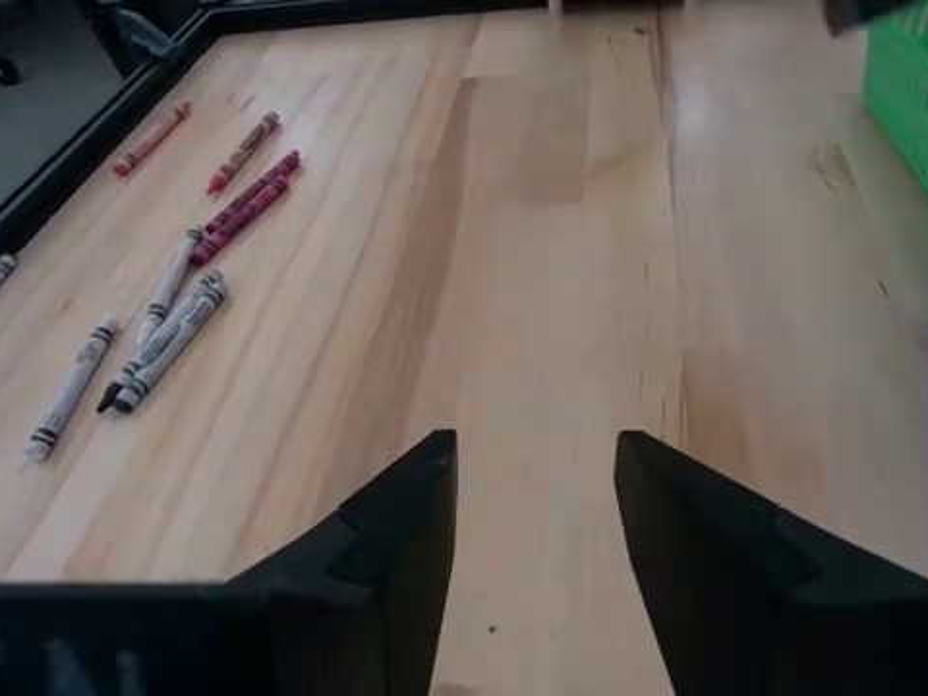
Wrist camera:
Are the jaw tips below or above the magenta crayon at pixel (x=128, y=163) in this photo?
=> below
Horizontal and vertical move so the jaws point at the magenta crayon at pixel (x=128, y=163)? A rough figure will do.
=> left by 26 centimeters / up by 3 centimeters
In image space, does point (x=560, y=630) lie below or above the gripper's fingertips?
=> below
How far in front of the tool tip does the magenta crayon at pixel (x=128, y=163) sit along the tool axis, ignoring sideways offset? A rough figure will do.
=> 34 centimeters
